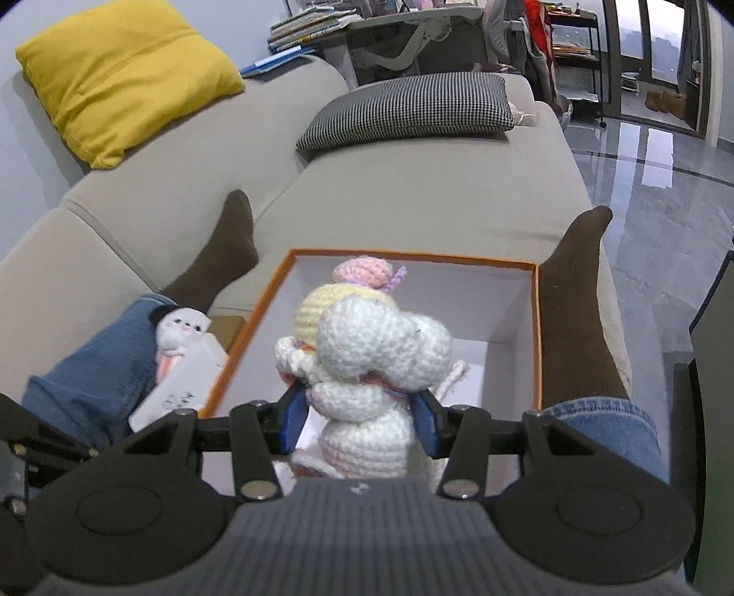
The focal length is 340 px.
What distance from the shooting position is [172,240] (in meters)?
0.509

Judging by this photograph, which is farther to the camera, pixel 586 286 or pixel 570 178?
pixel 570 178

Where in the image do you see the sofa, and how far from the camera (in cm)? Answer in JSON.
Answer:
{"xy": [413, 196], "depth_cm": 54.3}

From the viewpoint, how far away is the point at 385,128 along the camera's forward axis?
696mm

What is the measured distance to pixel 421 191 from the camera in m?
0.552

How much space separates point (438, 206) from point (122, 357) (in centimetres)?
49.2

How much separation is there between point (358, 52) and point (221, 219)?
1006 mm

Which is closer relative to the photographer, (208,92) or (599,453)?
(599,453)

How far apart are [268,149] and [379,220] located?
382 millimetres

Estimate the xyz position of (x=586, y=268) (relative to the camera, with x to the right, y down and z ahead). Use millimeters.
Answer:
(237, -47, 321)

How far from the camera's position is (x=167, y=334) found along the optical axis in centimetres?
34.2

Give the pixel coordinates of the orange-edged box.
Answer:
[533,321]

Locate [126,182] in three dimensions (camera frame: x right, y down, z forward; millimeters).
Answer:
(-417, -221, 448)

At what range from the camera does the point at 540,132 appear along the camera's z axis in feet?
2.120

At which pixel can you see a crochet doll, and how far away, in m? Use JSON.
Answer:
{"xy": [367, 348], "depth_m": 0.104}

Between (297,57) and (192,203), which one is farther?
(297,57)

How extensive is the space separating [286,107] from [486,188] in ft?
1.891

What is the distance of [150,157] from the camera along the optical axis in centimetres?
48.2

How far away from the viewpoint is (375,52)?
1.061 metres

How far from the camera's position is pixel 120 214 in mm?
439
